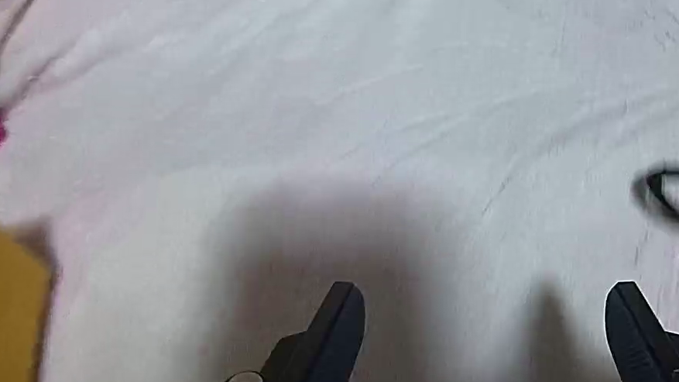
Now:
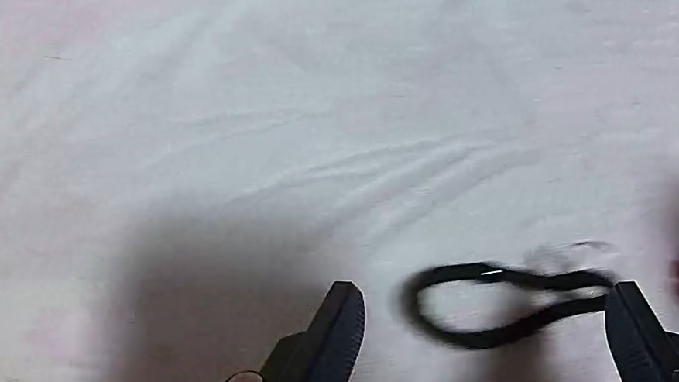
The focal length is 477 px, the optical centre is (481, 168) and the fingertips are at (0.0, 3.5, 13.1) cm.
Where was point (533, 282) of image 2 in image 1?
out of view
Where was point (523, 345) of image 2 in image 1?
out of view
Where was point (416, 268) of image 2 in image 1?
[648, 165]
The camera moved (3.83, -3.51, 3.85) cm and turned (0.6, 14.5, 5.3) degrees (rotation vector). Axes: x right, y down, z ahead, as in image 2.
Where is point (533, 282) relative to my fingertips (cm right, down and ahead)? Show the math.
In image 1: out of view, so can't triangulate
Depth by eye ≈ 16.2 cm
Right of the camera = (x − centre x) × depth ÷ focal length = (533 − 481) × 16.2 ÷ 477 = 1.8 cm
Down from the camera = (y − centre y) × depth ÷ focal length = (282 − 168) × 16.2 ÷ 477 = 3.9 cm
Offset = (right, down, depth) − fingertips = (1.8, 3.9, 16.2) − (0.0, 3.5, 13.1) = (1.8, 0.4, 3.1) cm
Between the fingers? no
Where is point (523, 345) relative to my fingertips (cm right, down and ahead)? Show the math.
In image 1: out of view, so can't triangulate
Depth by eye ≈ 14.8 cm
Right of the camera ≈ 1.4 cm
Down from the camera ≈ 5.8 cm
Offset = (right, down, depth) − fingertips = (1.4, 5.8, 14.8) − (0.0, 3.5, 13.1) = (1.4, 2.3, 1.7) cm
Between the fingers? no
